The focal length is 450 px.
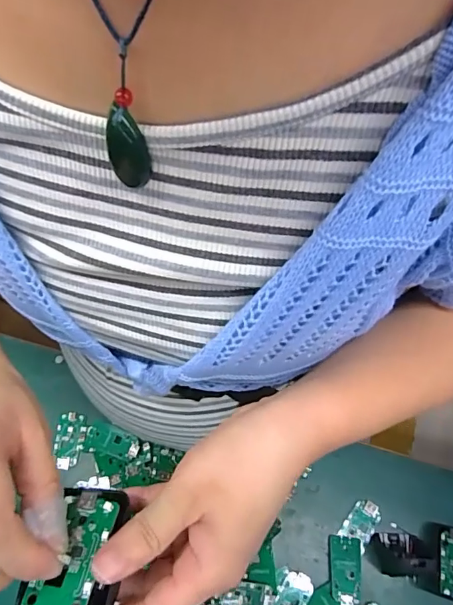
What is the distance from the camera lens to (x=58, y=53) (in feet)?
0.507

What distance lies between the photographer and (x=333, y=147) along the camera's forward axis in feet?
0.520

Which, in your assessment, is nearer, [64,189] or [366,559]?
[64,189]

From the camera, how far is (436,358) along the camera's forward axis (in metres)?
0.256

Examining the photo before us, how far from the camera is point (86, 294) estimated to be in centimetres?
23.1

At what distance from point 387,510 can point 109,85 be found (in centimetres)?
49.0

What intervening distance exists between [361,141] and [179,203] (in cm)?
7.1

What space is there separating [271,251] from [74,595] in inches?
6.80

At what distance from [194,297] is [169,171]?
0.201 ft

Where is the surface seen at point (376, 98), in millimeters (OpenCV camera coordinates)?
(47, -64, 146)

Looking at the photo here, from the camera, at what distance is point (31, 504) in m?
0.193

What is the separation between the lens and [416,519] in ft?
1.547

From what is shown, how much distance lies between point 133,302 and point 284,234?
0.087 meters

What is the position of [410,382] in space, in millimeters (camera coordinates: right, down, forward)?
(101, 44, 245)

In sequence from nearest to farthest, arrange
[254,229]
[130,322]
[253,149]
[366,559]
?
[253,149] → [254,229] → [130,322] → [366,559]

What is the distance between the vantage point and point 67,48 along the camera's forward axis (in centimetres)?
15.2

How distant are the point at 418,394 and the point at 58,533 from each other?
195 millimetres

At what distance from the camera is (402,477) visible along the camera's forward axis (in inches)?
19.65

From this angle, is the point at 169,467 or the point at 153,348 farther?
the point at 169,467

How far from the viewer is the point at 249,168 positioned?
167 mm

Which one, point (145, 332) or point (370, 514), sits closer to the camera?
point (145, 332)

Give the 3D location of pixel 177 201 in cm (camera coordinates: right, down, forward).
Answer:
(-2.0, -4.0, 18.3)

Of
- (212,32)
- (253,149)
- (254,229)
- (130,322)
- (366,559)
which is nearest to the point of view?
(212,32)
